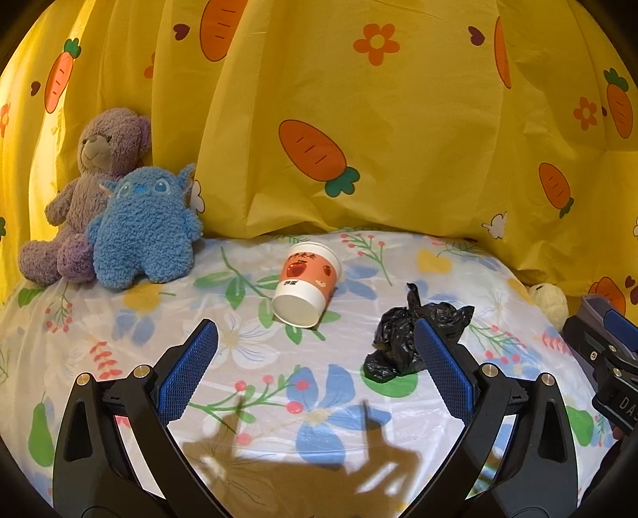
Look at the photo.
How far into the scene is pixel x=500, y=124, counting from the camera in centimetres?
23.6
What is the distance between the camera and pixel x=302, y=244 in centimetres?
29.1
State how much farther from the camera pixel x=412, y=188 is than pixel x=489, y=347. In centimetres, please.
14.1
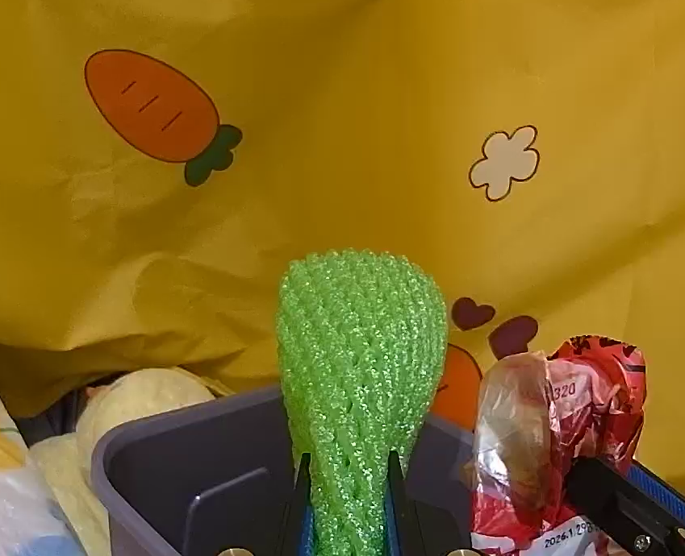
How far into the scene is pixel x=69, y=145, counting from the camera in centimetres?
35.5
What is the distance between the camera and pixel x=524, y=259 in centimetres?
37.6
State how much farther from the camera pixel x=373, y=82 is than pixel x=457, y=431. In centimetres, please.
13.0
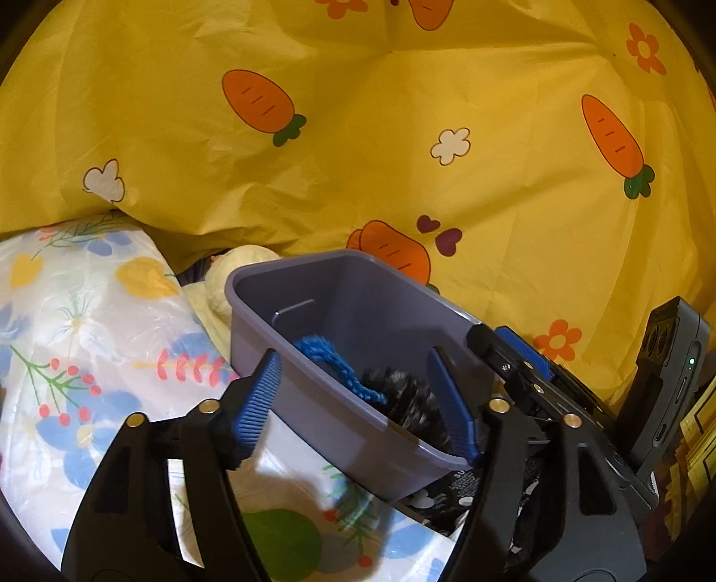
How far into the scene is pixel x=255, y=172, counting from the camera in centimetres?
41.2
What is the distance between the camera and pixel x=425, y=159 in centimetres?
38.1
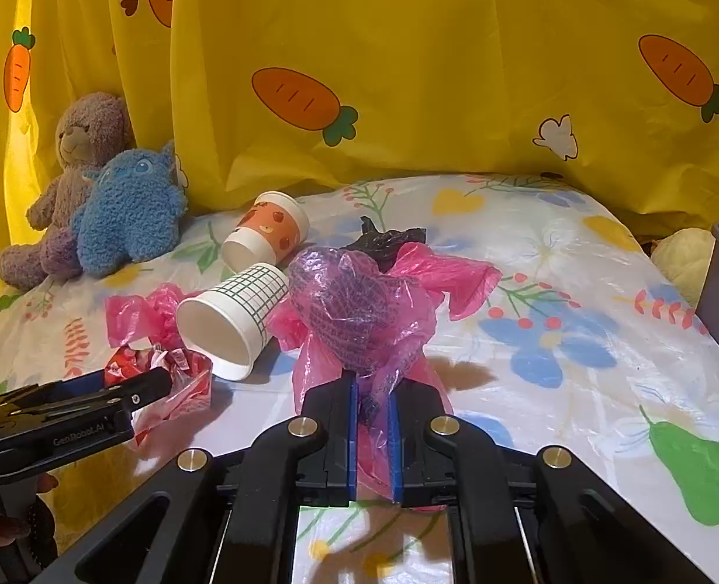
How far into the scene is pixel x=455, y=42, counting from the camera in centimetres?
31.1
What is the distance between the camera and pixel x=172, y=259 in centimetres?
42.4
